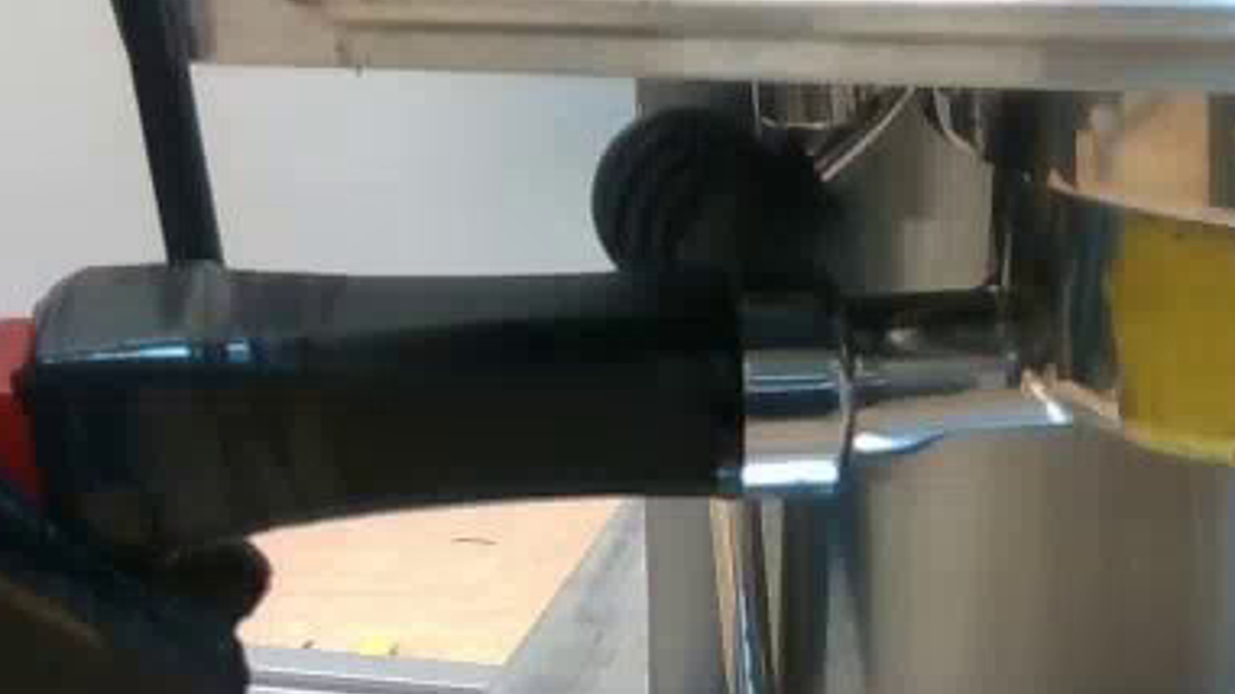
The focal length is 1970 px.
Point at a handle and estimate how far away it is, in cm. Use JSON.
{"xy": [205, 406], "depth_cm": 20.7}
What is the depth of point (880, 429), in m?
0.230
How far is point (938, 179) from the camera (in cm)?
27.9
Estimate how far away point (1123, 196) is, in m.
0.182
